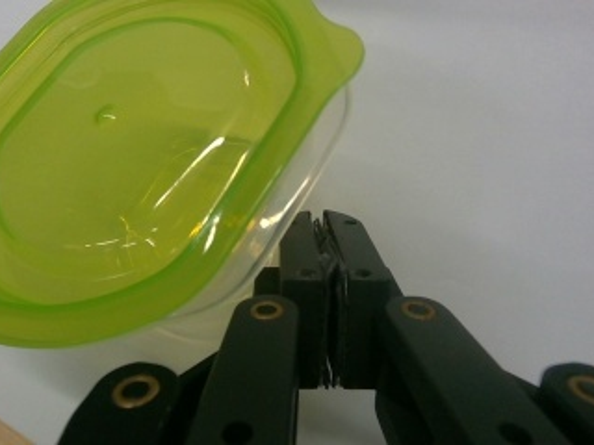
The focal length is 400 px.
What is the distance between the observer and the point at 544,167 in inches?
5.38

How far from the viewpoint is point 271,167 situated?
0.15 metres

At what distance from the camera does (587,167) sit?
0.13m

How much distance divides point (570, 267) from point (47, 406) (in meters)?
0.18

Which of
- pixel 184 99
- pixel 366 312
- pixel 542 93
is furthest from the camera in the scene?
pixel 184 99

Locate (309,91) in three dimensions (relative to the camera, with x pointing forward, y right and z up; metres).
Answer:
(0.159, 0.005, 0.051)

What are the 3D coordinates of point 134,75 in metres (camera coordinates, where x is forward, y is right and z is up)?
(0.176, -0.072, 0.066)

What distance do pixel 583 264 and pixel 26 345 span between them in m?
0.18

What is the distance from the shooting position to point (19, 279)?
5.72 inches

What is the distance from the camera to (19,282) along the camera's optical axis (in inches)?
5.67

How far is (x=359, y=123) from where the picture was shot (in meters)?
0.16

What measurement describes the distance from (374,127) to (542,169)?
0.06 metres

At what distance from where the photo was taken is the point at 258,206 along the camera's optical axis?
0.460 ft

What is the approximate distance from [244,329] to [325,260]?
27 millimetres

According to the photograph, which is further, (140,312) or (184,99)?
(184,99)

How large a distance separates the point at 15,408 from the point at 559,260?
0.19m

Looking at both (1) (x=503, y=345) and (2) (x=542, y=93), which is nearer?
(1) (x=503, y=345)

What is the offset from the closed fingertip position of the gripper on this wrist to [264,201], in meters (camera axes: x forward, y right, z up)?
(0.029, -0.016, 0.014)

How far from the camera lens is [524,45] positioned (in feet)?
0.51

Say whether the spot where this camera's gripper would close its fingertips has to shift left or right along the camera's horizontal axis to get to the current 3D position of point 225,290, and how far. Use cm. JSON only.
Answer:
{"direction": "left", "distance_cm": 2.8}

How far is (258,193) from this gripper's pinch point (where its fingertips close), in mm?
39

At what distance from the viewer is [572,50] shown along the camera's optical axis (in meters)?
0.15

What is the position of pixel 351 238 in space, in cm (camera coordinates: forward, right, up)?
(9.3, 1.2, -0.4)

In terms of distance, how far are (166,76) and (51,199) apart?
2.80 inches

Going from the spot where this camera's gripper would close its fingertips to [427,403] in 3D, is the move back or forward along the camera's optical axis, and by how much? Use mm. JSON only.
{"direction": "back", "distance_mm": 58}

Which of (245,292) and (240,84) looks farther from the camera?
(240,84)

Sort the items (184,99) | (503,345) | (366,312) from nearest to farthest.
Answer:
(366,312), (503,345), (184,99)
